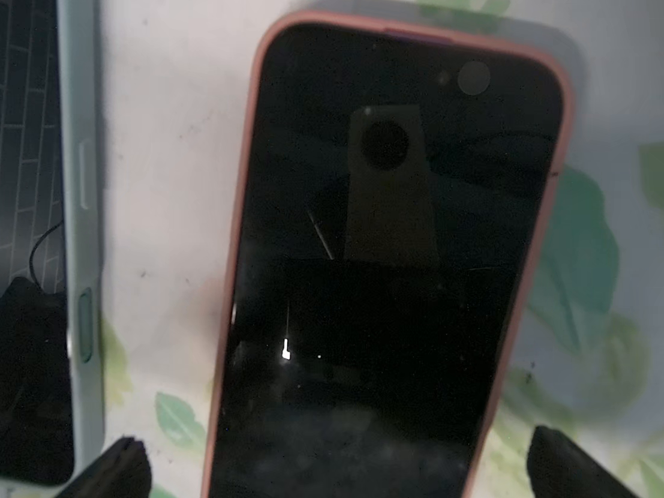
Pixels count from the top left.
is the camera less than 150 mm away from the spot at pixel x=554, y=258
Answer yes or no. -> yes
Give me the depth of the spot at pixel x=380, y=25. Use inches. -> 3.5 in from the camera.
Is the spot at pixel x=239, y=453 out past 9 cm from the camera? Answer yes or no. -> yes
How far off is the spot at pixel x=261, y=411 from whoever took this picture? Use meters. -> Looks like 0.118 m.
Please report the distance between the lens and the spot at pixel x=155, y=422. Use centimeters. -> Looks like 13.2 cm.
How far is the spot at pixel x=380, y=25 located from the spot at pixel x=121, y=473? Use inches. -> That's roughly 4.1 in.
